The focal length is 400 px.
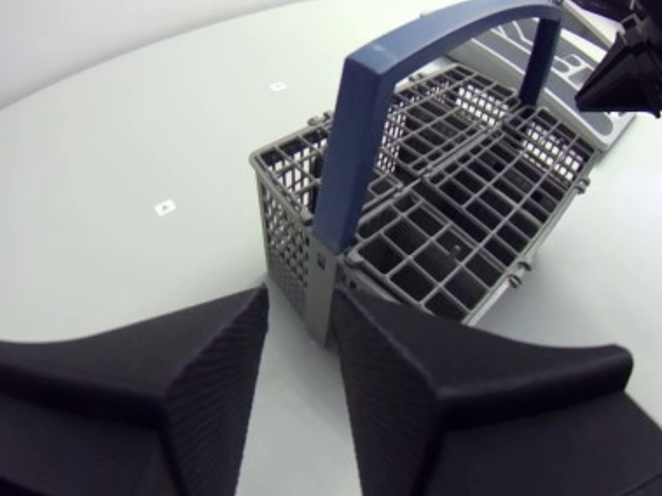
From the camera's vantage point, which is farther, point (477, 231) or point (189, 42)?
point (189, 42)

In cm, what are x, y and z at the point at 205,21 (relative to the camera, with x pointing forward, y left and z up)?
(60.4, 22.5, 40.5)

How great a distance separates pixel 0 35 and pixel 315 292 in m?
0.587

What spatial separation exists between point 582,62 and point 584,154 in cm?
48.2

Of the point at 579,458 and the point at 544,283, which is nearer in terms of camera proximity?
the point at 579,458

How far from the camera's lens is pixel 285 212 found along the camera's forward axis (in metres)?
0.206

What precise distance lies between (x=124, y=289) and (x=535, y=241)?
29.3cm

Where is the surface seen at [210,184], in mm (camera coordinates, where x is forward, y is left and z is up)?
(364, 116, 60)

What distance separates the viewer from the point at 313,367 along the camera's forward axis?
0.878 feet

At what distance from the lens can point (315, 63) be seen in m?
0.522

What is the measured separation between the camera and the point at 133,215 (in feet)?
1.095

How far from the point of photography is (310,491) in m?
0.216

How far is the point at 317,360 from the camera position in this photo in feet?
0.889

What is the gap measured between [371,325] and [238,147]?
1.190 ft

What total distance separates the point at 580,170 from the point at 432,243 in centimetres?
14.0

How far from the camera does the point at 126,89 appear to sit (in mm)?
461

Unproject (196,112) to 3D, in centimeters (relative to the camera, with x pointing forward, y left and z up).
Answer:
(43.4, 16.1, 16.0)

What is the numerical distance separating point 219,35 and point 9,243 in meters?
0.471

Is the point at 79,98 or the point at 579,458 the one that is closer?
the point at 579,458

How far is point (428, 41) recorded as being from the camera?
0.117 metres

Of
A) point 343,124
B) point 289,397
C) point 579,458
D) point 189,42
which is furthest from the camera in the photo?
point 189,42

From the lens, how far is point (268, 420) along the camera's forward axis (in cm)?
24.3

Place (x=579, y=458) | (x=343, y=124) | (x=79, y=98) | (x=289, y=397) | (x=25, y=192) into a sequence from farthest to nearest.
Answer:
(x=79, y=98), (x=25, y=192), (x=289, y=397), (x=343, y=124), (x=579, y=458)
